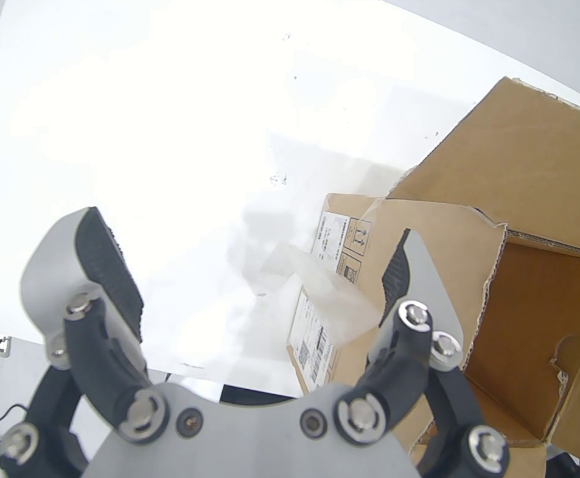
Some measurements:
distance from pixel (103, 44) to the box at (544, 185) is roughly 49 cm
In camera coordinates, the box at (544, 185) has a depth of 24 cm.
Relative to pixel (462, 394), pixel (264, 41) is further back by 28 cm.
Between pixel (473, 19) and pixel (326, 126), the one that comes first in depth is pixel (326, 126).
In this image, the depth of pixel (103, 44) is roughly 32 cm.
Seen from the camera, pixel (344, 143) lies at a depth of 41 cm.
